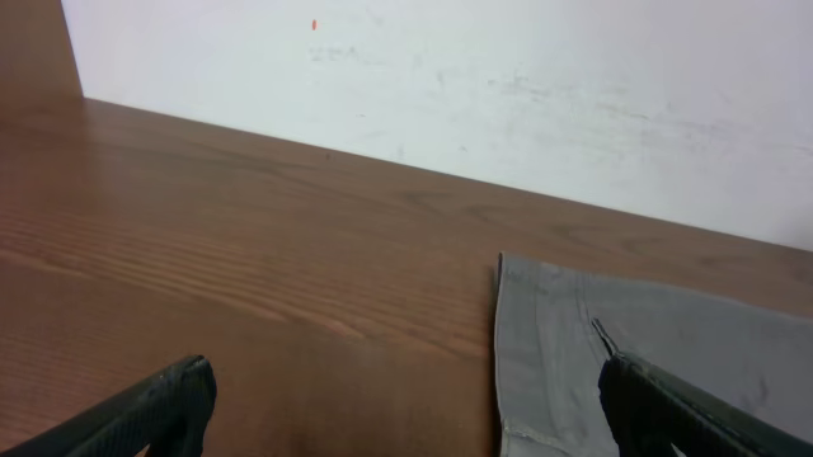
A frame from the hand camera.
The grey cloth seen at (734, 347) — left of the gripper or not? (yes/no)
No.
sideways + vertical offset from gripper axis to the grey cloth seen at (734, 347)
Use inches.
12.5in right and 8.1in down.
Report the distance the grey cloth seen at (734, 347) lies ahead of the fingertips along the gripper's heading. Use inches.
About 9.3in.
